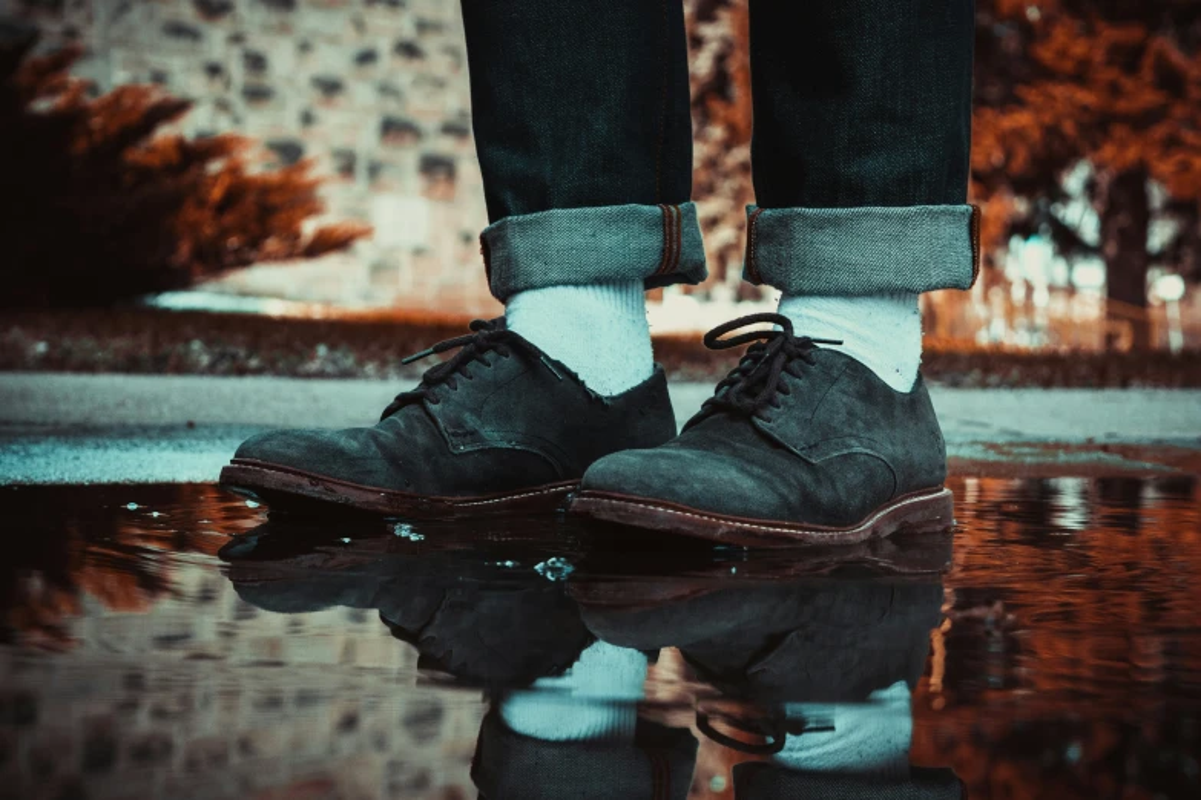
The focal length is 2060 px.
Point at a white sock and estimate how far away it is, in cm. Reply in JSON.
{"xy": [589, 331], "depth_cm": 152.7}
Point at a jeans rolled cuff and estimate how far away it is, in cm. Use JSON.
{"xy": [862, 249], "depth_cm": 142.6}
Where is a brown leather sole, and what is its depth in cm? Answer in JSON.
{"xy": [770, 531], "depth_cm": 131.2}
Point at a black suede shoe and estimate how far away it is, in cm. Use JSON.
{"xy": [463, 439], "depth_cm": 146.8}
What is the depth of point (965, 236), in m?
1.448
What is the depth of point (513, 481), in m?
1.481
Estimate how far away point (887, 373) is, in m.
1.452
